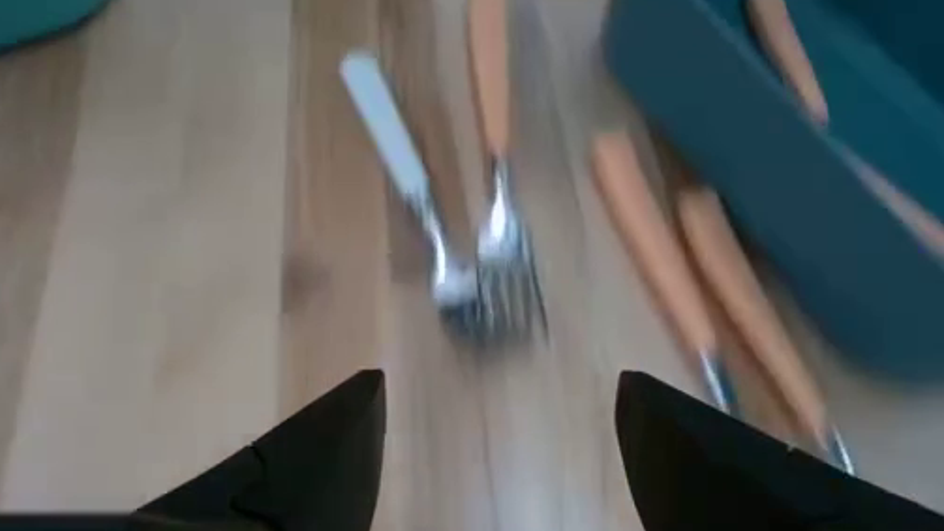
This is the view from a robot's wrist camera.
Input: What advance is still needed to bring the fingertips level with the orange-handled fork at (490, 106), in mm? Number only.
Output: 205
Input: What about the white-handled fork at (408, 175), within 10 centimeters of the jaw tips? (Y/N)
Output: N
